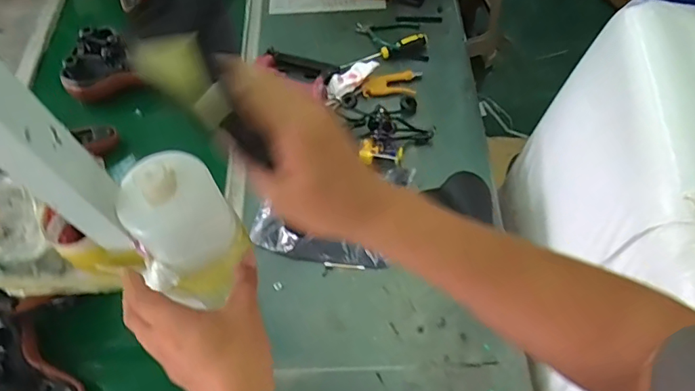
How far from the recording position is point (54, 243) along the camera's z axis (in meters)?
0.53

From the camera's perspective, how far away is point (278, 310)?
85.3 centimetres

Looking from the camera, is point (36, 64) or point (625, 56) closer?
point (625, 56)

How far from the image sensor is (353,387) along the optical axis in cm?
79.4

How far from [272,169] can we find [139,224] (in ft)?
0.67

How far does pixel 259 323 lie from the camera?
1.370 feet

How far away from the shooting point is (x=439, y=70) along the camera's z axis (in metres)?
1.11

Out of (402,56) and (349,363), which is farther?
(402,56)

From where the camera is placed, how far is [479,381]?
30.86 inches

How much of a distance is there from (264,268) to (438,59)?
0.63 m

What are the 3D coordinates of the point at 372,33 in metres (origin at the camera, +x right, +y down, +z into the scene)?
(0.060, -0.395, 1.182)

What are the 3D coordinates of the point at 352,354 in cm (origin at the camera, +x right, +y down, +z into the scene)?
(0.9, 26.9, 82.2)

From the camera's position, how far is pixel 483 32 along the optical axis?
2.12 m

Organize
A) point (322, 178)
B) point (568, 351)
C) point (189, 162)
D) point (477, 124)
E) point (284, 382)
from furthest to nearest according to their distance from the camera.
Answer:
point (477, 124)
point (284, 382)
point (189, 162)
point (568, 351)
point (322, 178)

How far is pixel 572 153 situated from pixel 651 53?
0.19 meters

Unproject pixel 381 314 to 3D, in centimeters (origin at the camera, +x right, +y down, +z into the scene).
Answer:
(5.9, 20.7, 84.5)

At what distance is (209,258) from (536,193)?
0.66m

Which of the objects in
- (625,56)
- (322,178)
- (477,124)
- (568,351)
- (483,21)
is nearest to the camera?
(322,178)

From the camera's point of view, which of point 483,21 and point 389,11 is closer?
point 389,11

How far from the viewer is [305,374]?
31.86 inches

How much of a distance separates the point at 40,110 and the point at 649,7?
2.549ft

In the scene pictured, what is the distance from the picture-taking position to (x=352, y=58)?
116.4cm

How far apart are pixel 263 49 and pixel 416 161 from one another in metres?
0.47
